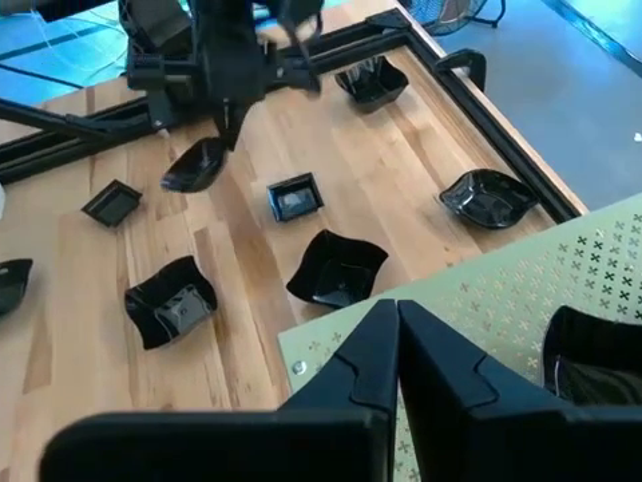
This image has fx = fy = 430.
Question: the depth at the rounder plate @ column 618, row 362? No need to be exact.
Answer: About 24 cm

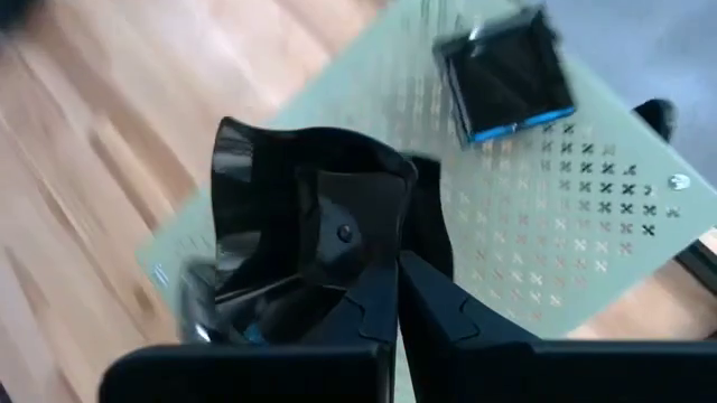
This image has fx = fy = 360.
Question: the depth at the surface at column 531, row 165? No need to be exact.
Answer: About 22 cm

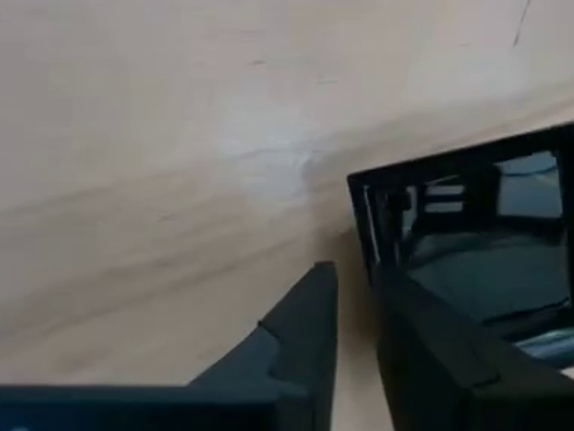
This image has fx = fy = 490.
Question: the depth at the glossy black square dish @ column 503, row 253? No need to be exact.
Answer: About 11 cm

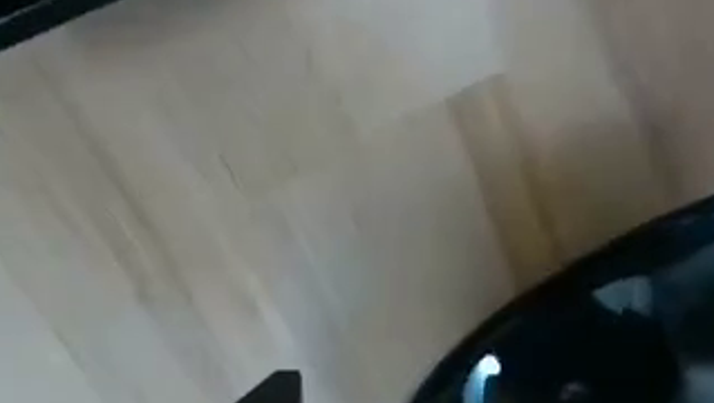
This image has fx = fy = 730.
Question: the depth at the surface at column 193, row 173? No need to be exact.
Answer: About 12 cm

